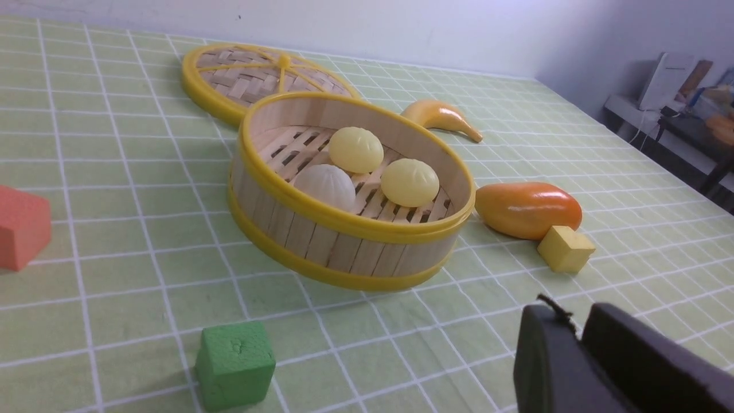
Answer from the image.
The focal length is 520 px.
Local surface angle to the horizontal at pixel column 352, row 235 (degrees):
90
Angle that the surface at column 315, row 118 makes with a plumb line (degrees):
7
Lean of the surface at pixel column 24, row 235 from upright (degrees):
3
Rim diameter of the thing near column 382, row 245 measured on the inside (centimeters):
21
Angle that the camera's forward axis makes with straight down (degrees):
59
